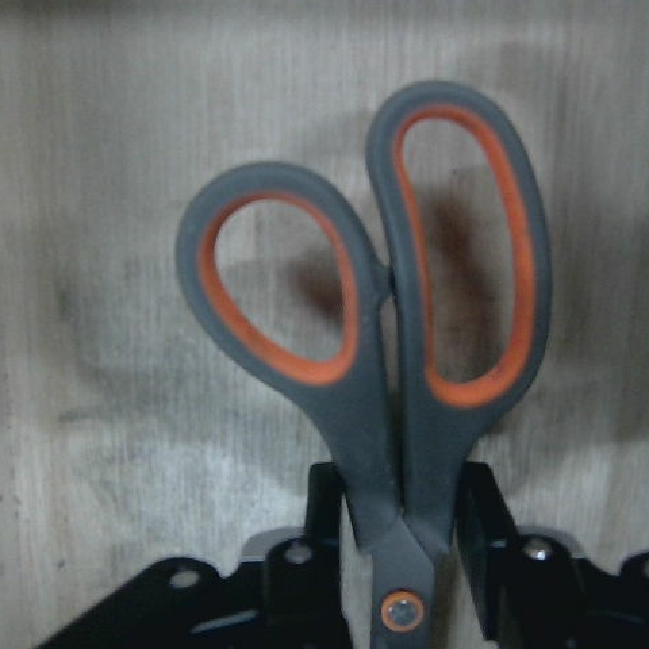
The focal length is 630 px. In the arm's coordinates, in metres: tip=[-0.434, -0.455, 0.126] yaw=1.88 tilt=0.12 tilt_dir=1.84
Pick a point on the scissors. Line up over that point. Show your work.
Scissors: at (399, 463)
Where the gripper would land: (406, 476)
Offset right in the picture ≈ -0.004 m
Offset up in the picture ≈ 0.010 m
Picture right, in the arm's axes = (cos(yaw), sin(yaw)) = (cos(1.88), sin(1.88)) = (-0.304, 0.953)
Picture up, in the arm's axes = (-sin(yaw), cos(yaw)) = (-0.953, -0.304)
Move = offset right × picture right + offset up × picture up = -0.004 × (-0.304, 0.953) + 0.010 × (-0.953, -0.304) = (-0.008, -0.007) m
New position = tip + move = (-0.434, -0.455) + (-0.008, -0.007) = (-0.442, -0.462) m
Length of the move = √((-0.008)² + (-0.007)²) = 0.011 m
Lined up already (within 0.02 m)? 0.011 < 0.02, so yes
